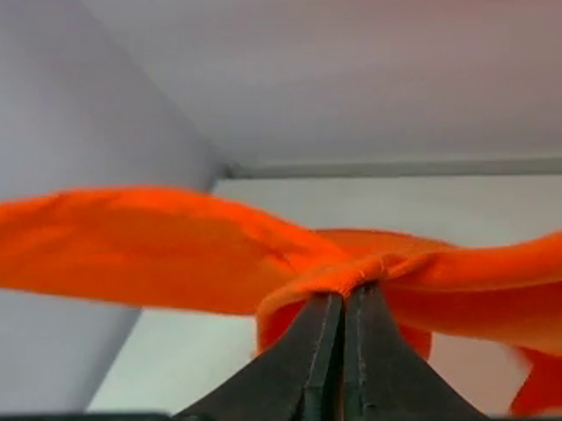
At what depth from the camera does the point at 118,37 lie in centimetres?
101.8

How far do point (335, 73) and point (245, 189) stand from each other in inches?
10.98

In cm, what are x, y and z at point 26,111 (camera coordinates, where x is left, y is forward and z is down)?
(31.9, 91.5, -12.6)

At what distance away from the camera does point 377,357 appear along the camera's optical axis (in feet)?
0.32

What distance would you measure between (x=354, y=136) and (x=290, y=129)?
0.11m

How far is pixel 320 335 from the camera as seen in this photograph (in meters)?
0.11

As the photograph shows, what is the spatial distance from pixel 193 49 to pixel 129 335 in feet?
1.39

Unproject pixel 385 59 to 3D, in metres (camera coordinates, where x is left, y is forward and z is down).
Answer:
(-0.128, 0.827, -0.184)

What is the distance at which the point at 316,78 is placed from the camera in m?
0.92

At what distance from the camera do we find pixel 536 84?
0.74m

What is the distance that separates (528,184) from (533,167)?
3.7 centimetres

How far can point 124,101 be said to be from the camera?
1.02 metres

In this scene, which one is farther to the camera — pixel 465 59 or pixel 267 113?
pixel 267 113

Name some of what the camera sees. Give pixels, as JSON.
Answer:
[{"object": "shirt", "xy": [111, 246]}]

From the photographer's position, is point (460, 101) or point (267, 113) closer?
point (460, 101)

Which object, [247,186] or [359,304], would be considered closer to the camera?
[359,304]

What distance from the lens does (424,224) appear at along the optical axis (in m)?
0.85

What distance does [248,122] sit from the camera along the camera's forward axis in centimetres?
108.2
